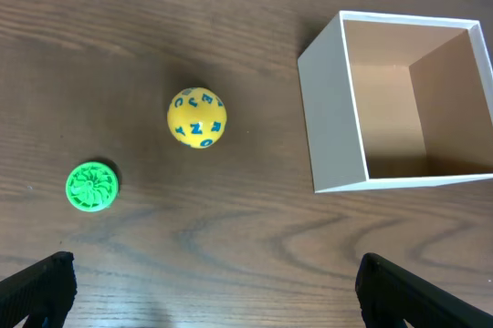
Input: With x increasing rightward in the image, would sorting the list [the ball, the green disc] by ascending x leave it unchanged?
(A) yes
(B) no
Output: B
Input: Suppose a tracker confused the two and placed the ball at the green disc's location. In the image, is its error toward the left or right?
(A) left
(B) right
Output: A
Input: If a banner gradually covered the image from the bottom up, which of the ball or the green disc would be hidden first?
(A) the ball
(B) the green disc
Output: B
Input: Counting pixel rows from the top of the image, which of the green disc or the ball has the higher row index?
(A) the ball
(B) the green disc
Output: B
